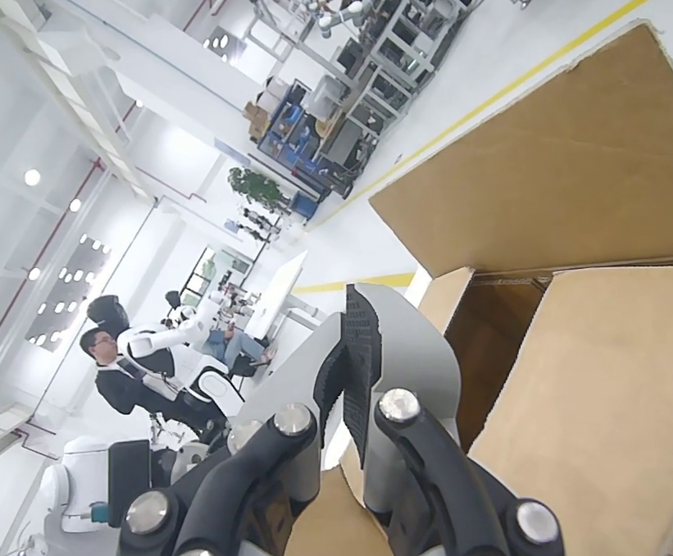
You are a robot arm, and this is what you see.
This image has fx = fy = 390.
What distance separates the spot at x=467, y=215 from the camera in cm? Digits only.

31.1

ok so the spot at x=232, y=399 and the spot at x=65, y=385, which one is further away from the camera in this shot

spot at x=65, y=385

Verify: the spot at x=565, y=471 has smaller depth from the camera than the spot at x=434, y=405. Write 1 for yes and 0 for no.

0

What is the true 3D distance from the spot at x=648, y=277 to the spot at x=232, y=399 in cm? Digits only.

256.3

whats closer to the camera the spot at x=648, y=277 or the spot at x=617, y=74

spot at x=617, y=74

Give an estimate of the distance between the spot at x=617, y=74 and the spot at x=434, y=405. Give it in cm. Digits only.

16.3

